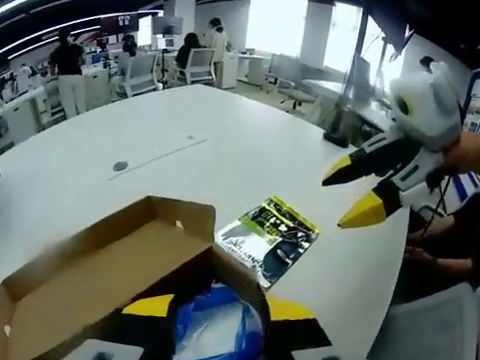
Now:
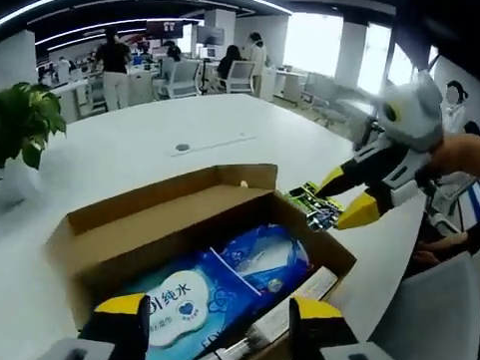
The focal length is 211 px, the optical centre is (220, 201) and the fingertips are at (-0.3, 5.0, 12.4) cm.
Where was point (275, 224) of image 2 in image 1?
[222, 284]
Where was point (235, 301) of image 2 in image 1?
out of view
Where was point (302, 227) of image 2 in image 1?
[251, 292]
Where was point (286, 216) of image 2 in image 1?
[233, 278]
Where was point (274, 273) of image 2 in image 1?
out of view
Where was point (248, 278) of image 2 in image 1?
out of view
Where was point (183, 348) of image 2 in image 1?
out of view
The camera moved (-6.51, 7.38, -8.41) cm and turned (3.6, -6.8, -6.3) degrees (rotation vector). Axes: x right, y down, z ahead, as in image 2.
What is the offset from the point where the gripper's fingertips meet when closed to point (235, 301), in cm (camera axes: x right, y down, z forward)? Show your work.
Same point in image 1: out of view, so can't triangulate
Depth by eye ≈ 21.4 cm
Right of the camera ≈ 1.6 cm
Down from the camera ≈ 11.0 cm
Offset = (right, down, depth) − fingertips = (1.6, 11.0, 21.4) − (-0.3, 5.0, 12.4) = (1.9, 6.0, 9.0) cm
Would the fingertips close on that exact spot? no
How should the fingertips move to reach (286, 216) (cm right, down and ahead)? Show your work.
Same point in image 1: (233, 278)
Lens distortion: small
With the camera's turn undone = (233, 278) rotated by (-3.6, 6.8, 6.3) degrees = (249, 297)
Parallax in y = 297 − 216 = 81 px
Pixels from centre = 297 − 201 = 96 px
Depth = (focal length × move down − pixels from centre × move ahead) / parallax = (211 × 7.38 − 96 × (-8.41)) / 81 = (1557.18 − (-807.36)) / 81 = 2364.54 / 81 = 29.2 cm
Right of the camera ≈ 9.6 cm
Down from the camera ≈ 2.2 cm
Offset = (right, down, depth) − fingertips = (9.6, 2.2, 29.2) − (-0.3, 5.0, 12.4) = (9.9, -2.8, 16.8) cm
Would the fingertips close on that exact spot? no
